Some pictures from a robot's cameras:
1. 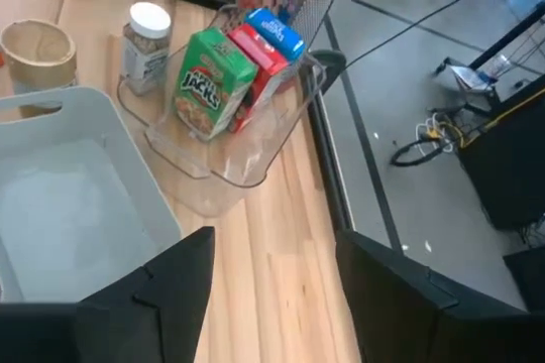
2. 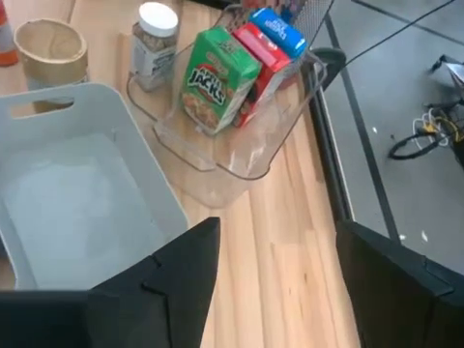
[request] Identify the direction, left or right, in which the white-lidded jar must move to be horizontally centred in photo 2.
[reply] right
